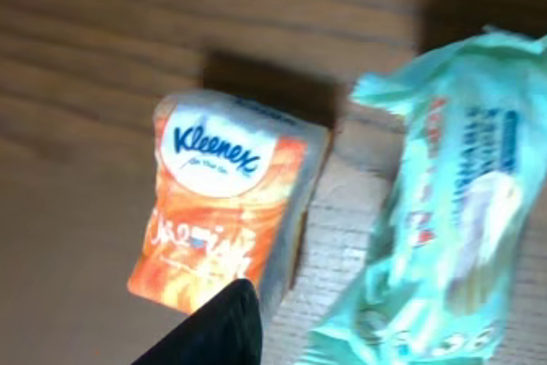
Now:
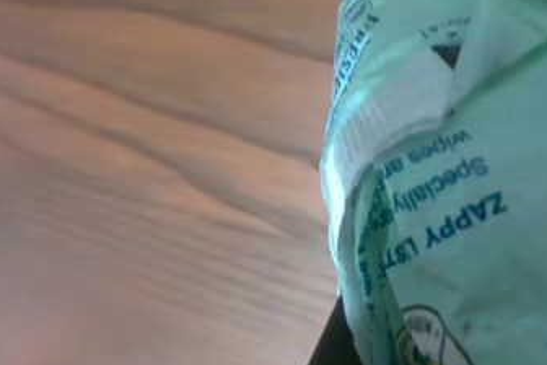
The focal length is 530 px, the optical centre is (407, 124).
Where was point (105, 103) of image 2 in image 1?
out of view
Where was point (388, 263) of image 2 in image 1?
moved
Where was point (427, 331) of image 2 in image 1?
moved
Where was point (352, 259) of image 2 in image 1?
moved
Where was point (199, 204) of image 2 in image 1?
out of view
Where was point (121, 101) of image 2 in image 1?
out of view
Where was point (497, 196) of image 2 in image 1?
out of view
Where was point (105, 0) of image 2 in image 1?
out of view
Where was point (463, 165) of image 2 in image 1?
out of view
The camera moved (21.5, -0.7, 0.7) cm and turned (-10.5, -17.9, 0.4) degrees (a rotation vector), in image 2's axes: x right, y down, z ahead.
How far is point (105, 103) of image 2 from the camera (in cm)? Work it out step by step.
Match in image 1: out of view, so can't triangulate
Depth ≈ 13.8 cm
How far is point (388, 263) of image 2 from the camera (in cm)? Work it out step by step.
Match in image 1: it moved, so can't triangulate
Depth ≈ 6.1 cm
